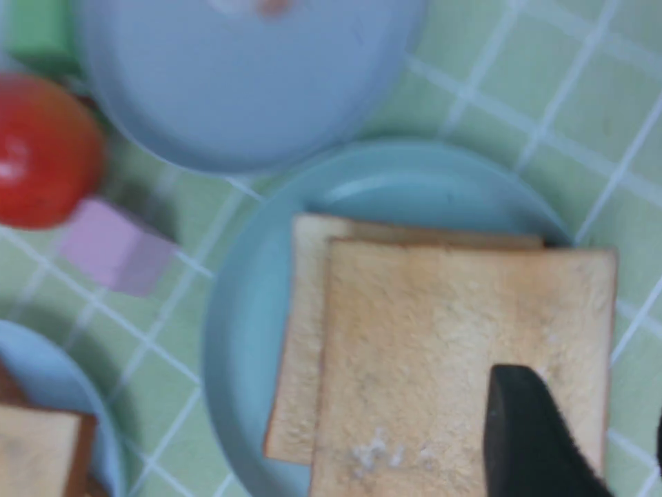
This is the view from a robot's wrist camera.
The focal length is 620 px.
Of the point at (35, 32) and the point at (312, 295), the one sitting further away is the point at (35, 32).
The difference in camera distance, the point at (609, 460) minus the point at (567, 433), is 6.5 inches.
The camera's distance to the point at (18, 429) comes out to 11.7 inches.
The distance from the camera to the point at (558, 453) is 3.5 inches.
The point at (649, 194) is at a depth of 10.3 inches.
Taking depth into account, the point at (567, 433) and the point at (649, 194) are 8.0 inches apart.
